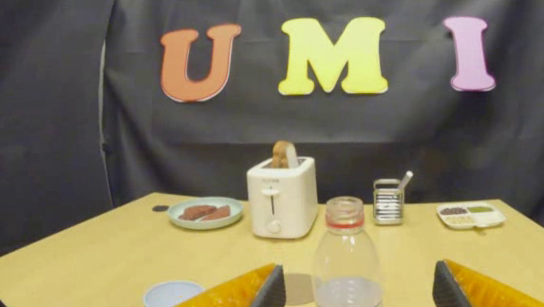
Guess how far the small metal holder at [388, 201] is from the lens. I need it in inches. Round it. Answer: 26 in
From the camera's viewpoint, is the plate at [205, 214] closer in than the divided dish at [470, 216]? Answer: No
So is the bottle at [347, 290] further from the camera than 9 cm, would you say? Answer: Yes
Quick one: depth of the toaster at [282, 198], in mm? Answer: 630 mm
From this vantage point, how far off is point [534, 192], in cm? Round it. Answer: 75 cm
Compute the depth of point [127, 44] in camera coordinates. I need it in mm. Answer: 1144 mm
